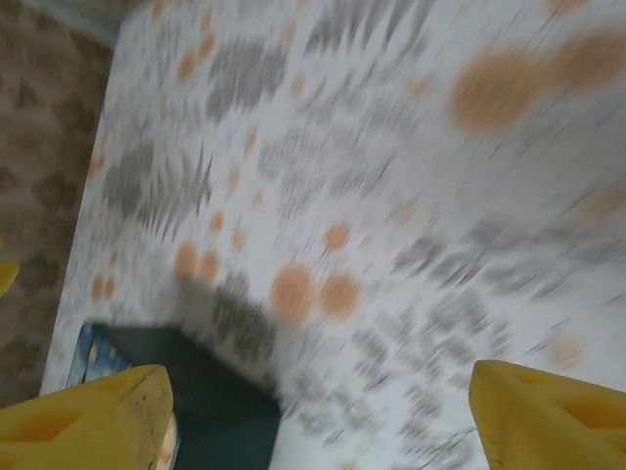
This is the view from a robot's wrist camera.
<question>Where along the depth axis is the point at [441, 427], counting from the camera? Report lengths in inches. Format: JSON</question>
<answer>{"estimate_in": 7.2}</answer>
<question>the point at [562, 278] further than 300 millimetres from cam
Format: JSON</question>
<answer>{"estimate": false}</answer>
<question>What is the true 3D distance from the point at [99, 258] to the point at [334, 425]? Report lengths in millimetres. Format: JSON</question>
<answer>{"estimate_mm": 429}</answer>
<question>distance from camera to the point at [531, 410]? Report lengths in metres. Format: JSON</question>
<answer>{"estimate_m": 0.069}</answer>
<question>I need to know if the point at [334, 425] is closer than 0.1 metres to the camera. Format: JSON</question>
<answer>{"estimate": false}</answer>
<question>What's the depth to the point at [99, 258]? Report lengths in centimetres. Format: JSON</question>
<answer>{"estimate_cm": 51.4}</answer>
